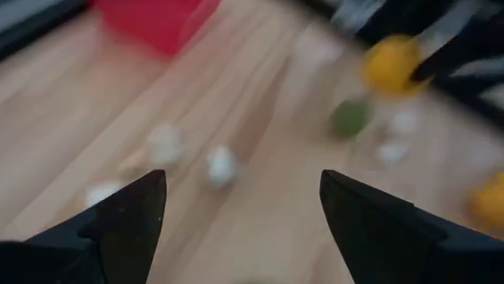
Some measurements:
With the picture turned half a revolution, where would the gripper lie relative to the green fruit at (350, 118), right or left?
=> right
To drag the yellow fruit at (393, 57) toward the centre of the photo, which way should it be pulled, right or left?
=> left
